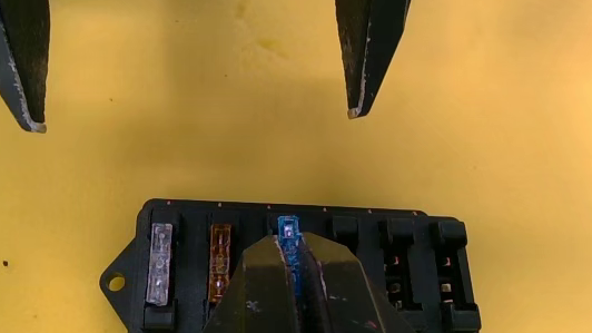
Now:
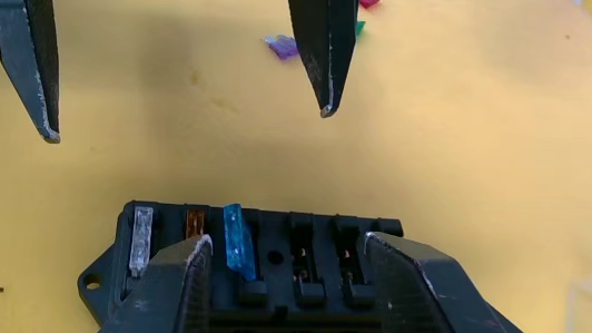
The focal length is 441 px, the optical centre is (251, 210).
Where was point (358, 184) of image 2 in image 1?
[419, 165]
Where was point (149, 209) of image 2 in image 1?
moved
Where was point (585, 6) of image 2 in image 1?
out of view
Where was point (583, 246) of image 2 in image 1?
out of view
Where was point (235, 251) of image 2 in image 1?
moved
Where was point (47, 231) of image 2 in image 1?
[51, 202]
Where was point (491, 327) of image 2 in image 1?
on the gripper
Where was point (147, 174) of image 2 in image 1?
[168, 137]
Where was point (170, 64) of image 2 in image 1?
out of view
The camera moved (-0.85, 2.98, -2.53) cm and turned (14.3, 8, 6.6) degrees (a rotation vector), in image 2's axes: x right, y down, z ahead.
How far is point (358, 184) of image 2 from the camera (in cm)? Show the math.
Same point in image 1: (419, 165)
Lens distortion: small
Corrected for the turn = (419, 165) rotated by (-14.3, -8, -6.6) degrees = (352, 260)
Disparity in y = 260 - 184 = 76 px
Pixels from centre = 260 - 210 = 50 px
Depth = (focal length * move down - pixels from centre * move ahead) / disparity = (441 * 2.98 - 50 * (-2.53)) / 76 = (1314.18 - (-126.5)) / 76 = 1440.68 / 76 = 19.0 cm
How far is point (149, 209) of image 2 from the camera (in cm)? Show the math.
Same point in image 1: it moved, so can't triangulate
Estimated depth: about 13.1 cm
